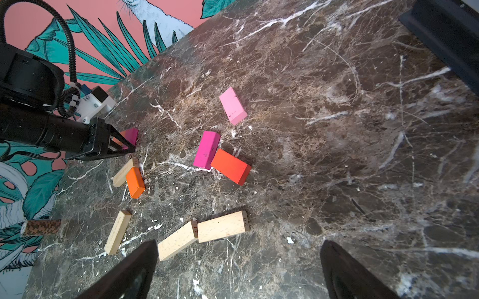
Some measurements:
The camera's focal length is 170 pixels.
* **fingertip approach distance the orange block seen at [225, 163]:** 0.158 m
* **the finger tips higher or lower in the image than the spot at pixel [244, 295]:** higher
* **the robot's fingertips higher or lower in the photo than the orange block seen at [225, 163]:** lower
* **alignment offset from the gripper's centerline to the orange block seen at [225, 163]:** left 0.020 m; down 0.038 m
